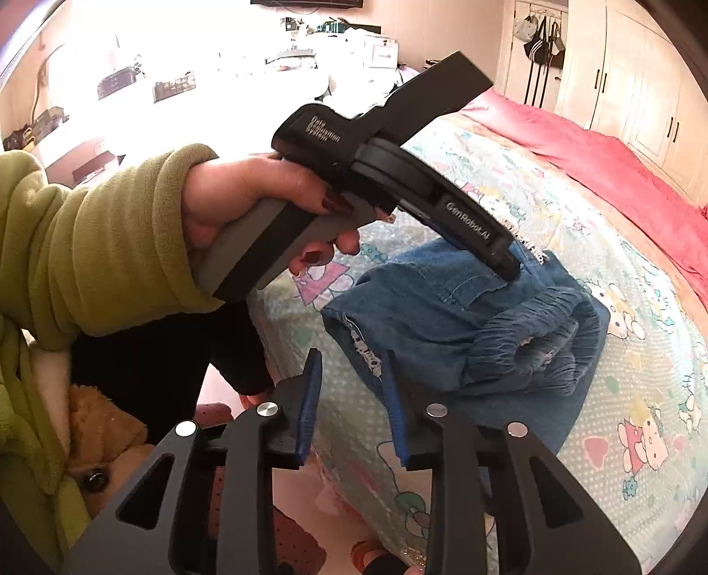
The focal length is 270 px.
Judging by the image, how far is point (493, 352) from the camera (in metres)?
0.123

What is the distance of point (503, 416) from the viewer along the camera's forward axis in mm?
141

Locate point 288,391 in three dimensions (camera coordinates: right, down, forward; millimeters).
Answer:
(-22, 35, 89)

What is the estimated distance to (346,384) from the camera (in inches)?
7.13

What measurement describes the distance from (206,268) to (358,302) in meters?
0.095

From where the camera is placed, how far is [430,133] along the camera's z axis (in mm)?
525

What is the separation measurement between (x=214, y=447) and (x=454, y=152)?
55.0 cm

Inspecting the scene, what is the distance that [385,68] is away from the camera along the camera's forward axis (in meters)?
1.291

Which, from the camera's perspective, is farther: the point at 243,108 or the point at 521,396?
the point at 243,108

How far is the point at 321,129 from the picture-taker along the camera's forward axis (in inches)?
3.80

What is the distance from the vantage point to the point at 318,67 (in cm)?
113.6

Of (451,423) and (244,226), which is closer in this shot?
(451,423)

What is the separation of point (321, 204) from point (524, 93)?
3.652 meters

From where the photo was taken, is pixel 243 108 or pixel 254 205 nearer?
pixel 254 205

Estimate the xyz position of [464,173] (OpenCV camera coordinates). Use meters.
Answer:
(0.186, -0.193, 0.389)

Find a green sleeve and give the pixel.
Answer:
(98,239)

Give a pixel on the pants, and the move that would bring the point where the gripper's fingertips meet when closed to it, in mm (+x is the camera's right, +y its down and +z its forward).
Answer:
(443, 310), offset (53, -25, 25)

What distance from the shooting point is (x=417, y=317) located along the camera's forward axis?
154 mm

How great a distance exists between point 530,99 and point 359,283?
3.595m

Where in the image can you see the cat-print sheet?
(620, 398)
